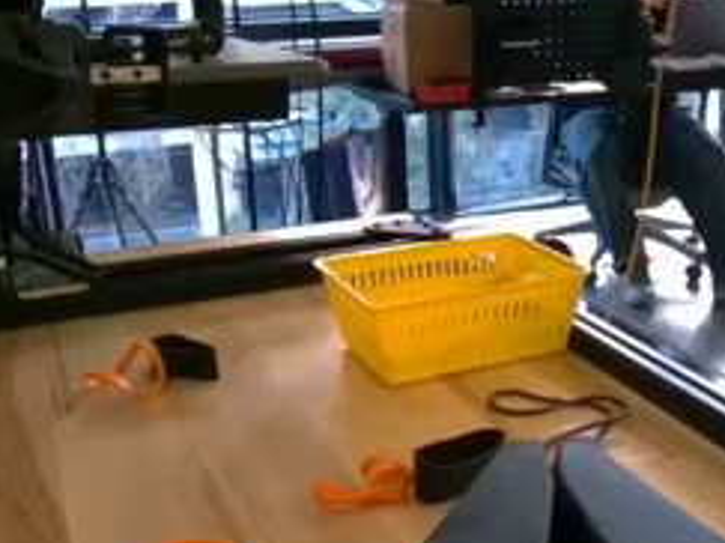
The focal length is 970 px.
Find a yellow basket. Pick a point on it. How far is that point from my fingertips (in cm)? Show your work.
Where the fingertips would meet: at (561, 480), depth ≈ 10.9 cm
Yellow basket: at (457, 302), depth ≈ 58.7 cm
Forward = object depth − fingertip depth = 58.7 − 10.9 = 47.8 cm
Right of the fingertips ≈ -1.6 cm
Down from the fingertips ≈ -2.6 cm
Distance = √(forward² + right² + down²) = √(47.8² + (-1.6)² + (-2.6)²) = 47.9 cm
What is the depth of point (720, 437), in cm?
51.1
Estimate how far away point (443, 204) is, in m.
3.54
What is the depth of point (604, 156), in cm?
304.5
